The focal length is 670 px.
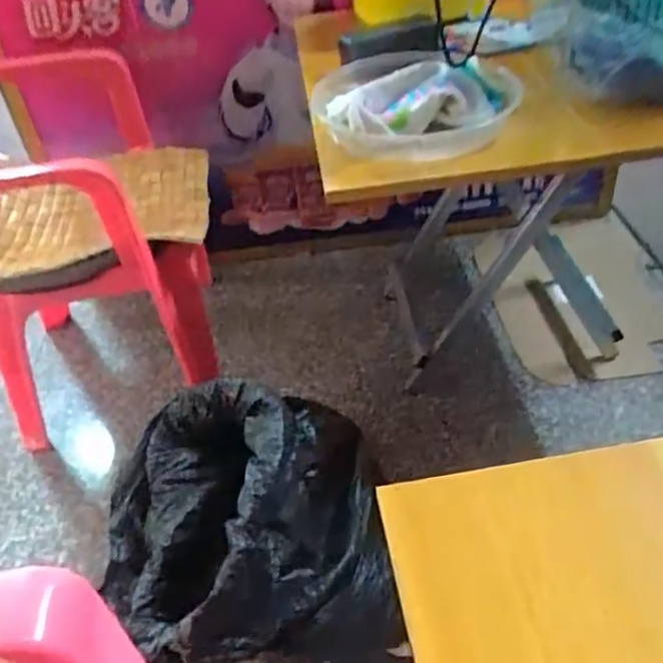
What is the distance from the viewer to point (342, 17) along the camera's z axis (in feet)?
3.523

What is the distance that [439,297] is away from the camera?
135.5 centimetres

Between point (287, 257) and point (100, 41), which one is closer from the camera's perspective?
point (100, 41)

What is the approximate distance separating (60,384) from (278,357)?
41.0 centimetres

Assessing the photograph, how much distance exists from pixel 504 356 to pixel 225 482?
587 millimetres

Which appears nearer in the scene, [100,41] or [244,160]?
[100,41]

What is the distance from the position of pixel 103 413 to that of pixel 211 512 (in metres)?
0.548

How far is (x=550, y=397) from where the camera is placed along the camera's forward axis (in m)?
1.129

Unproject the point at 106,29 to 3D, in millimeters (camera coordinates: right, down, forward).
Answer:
(-396, -532, 1175)

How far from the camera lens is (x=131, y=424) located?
3.898 feet

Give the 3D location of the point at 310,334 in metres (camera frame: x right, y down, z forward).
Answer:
(-0.039, 0.005, 1.272)

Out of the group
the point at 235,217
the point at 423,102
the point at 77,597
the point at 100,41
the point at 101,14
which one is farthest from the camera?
the point at 235,217

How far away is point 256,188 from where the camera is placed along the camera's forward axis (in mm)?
1397

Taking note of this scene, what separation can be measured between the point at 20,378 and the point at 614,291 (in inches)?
42.23

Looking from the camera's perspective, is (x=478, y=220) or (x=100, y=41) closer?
(x=100, y=41)

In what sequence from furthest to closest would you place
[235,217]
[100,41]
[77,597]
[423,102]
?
[235,217] → [100,41] → [423,102] → [77,597]

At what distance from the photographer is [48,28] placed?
1.246 meters

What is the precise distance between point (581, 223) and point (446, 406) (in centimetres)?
58.6

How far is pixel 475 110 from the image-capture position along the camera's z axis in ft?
2.552

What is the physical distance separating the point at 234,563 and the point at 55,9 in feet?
3.601

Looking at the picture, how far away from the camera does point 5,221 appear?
110.9cm

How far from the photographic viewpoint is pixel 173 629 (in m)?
0.622

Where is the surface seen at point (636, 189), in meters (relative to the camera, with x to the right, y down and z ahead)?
(0.642, -0.298, 1.403)
